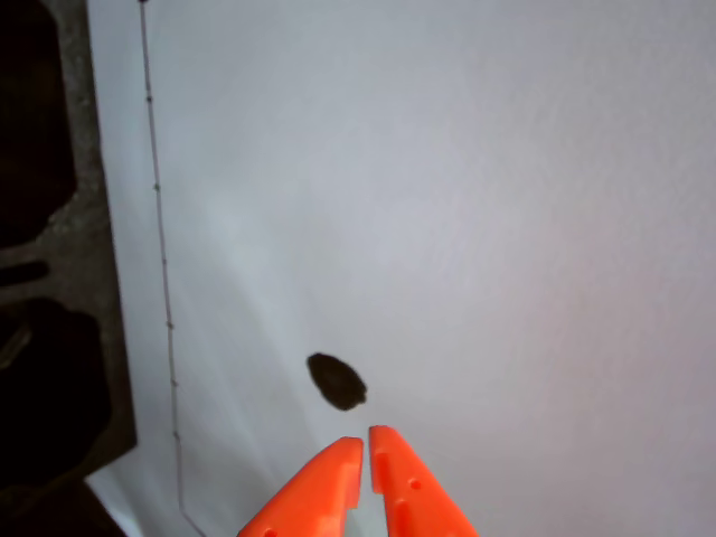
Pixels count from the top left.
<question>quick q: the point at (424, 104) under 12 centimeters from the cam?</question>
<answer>Yes.</answer>
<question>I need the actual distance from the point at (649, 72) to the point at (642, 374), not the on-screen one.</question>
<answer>5.7 centimeters.</answer>
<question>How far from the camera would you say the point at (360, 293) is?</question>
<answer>11.8 centimeters.</answer>
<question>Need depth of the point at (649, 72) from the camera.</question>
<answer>6.5 centimeters.</answer>
